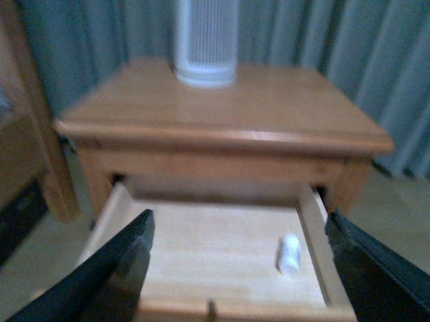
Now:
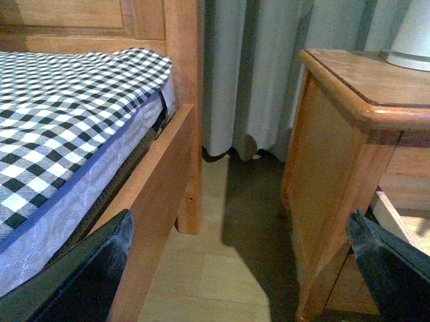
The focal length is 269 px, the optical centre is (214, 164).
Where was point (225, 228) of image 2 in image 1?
hidden
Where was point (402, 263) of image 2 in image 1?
on the gripper
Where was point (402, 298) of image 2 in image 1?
on the gripper
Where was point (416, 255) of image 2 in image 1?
on the gripper
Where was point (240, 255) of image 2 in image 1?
hidden
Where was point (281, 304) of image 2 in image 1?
out of view
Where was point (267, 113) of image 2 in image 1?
hidden
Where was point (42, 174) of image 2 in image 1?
out of view
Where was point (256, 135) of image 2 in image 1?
hidden
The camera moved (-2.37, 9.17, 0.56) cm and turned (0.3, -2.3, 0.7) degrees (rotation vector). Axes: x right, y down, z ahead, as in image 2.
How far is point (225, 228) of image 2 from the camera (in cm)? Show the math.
Same point in image 1: hidden, so can't triangulate
Depth by eye ~ 78.6 cm
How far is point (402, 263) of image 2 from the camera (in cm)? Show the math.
Same point in image 1: it moves with the camera, so can't triangulate
Depth by eye ~ 7.5 cm
